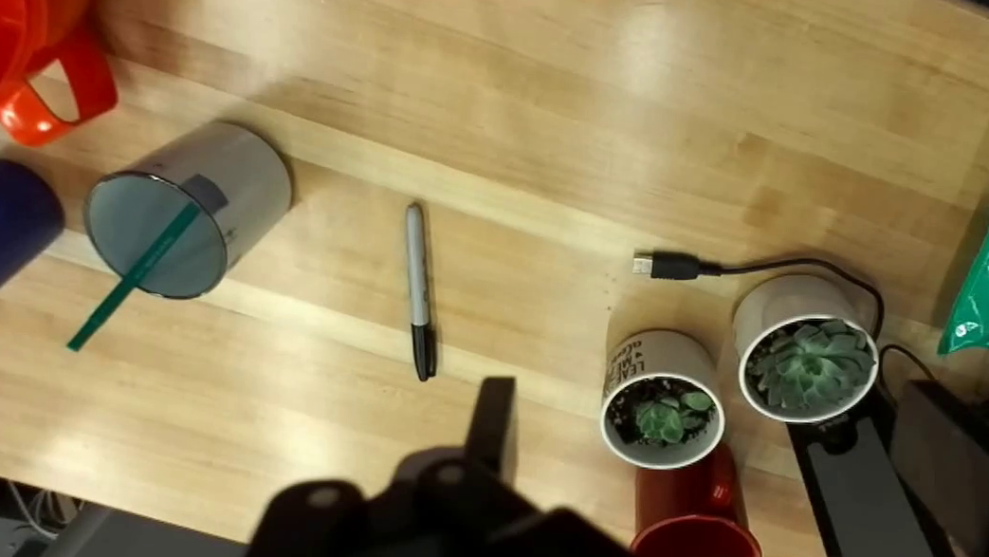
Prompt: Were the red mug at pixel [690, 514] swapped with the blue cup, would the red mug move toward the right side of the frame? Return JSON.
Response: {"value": "no"}

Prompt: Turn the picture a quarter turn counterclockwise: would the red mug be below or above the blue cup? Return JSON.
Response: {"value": "above"}

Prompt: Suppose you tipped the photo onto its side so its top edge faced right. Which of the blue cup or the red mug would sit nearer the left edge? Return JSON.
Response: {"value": "the red mug"}

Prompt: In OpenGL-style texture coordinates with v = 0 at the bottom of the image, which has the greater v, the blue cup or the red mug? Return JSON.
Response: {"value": "the blue cup"}

